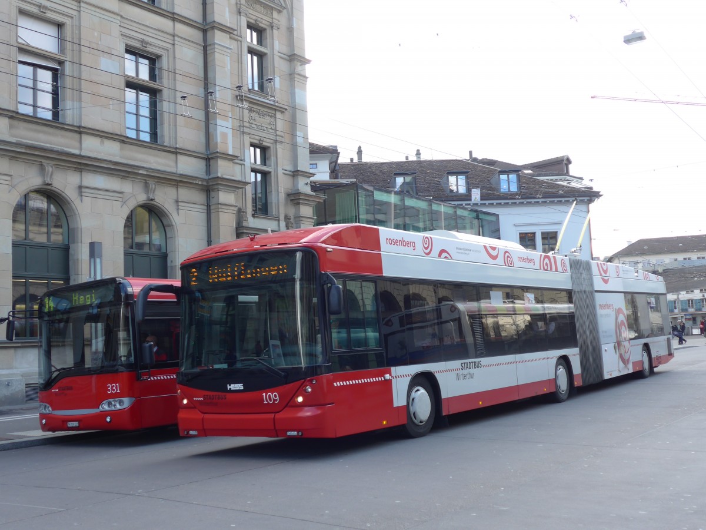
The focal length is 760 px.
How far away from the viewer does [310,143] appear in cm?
5134

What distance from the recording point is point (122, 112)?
80.3 ft

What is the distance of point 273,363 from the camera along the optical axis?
9.68 meters

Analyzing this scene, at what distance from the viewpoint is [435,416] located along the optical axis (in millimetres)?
12070

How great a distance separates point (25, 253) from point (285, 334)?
588 inches

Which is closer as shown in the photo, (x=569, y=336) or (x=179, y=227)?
(x=569, y=336)

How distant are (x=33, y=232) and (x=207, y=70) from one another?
9.16 metres

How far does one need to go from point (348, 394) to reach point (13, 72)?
16536mm

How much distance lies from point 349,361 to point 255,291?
1546 millimetres

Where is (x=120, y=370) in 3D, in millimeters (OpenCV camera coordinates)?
(-3758, 1696, 12281)

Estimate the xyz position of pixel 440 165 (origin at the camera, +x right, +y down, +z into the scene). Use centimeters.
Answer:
(648, -731, 5606)

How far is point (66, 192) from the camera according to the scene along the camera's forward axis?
22.6 m

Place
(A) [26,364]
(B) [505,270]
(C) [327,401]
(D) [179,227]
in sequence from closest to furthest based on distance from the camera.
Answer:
(C) [327,401] → (B) [505,270] → (A) [26,364] → (D) [179,227]

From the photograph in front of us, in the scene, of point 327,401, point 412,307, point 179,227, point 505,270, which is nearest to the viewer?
point 327,401

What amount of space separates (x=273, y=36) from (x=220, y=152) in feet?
22.2

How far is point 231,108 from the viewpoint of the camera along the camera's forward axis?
28.3 metres

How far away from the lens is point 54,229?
2272 cm

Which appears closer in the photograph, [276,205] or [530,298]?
[530,298]

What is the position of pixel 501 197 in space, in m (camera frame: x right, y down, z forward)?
(10.17, -4.61, 52.06)

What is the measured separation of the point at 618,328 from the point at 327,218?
1845 centimetres

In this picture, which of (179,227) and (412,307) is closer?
(412,307)

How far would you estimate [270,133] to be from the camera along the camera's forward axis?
3031cm

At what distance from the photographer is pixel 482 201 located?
5225cm
